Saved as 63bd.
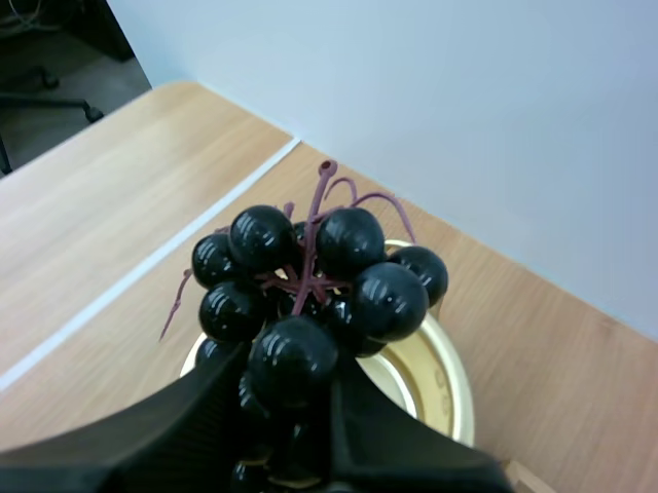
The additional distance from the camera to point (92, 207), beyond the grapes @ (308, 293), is 28 cm.
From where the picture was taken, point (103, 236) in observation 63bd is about 38 cm away.
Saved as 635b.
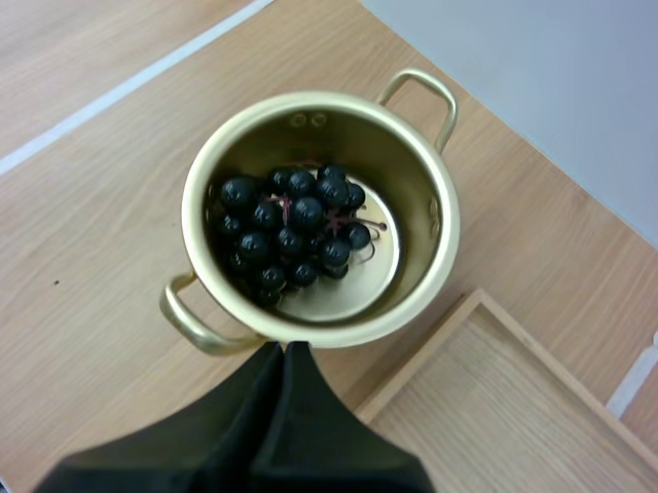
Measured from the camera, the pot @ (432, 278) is 23 cm away.
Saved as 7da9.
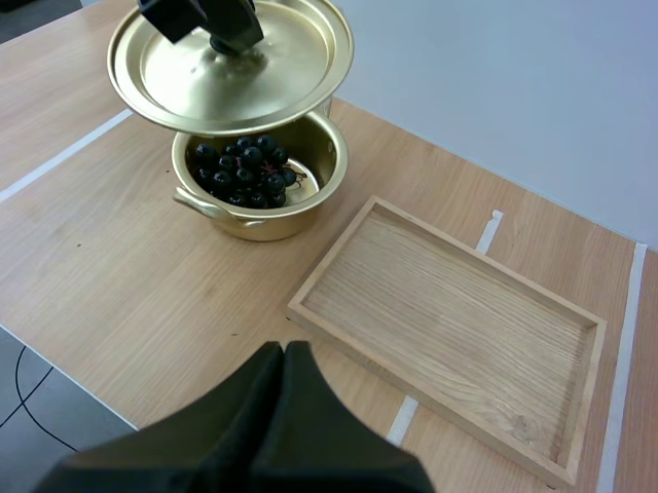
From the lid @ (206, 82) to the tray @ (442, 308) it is 28 cm.
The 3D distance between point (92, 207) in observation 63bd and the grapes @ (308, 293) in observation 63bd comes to 37 cm.
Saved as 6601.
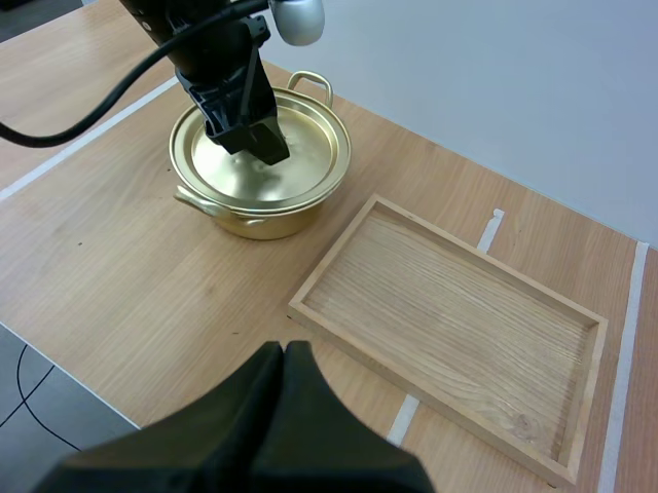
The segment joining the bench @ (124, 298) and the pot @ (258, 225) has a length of 14 cm.
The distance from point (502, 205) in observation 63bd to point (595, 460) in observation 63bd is 18 cm.
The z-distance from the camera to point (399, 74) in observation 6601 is 48 cm.
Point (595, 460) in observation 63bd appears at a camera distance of 26 cm.
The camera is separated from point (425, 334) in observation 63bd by 24 cm.
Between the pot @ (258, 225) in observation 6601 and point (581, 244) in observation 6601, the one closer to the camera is the pot @ (258, 225) in observation 6601.
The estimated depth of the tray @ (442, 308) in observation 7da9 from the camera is 38 cm.
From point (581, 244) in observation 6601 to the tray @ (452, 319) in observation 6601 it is 20 cm.
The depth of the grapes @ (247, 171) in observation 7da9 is 38 cm.
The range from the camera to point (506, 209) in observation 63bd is 31 cm.
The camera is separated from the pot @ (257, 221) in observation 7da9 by 35 cm.
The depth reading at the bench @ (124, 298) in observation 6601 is 36 cm.
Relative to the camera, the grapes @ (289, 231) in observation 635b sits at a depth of 24 cm.
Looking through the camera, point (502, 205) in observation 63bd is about 31 cm away.
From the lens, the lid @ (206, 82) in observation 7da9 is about 26 cm away.
